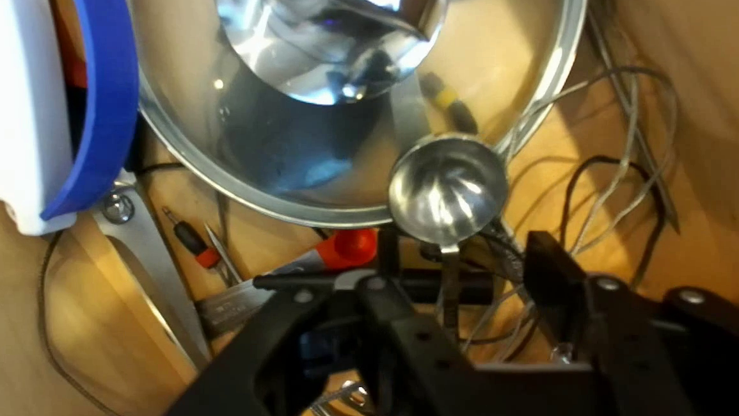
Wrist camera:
**Question:** Find the depth of the surface at <689, 160>.
**Answer:** Approx. 18.4 centimetres

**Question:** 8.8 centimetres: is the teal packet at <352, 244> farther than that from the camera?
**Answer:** I don't see any teal packet in this image.

**Question:** depth from camera for the surface at <489, 379>
**Answer:** Approx. 8.4 centimetres

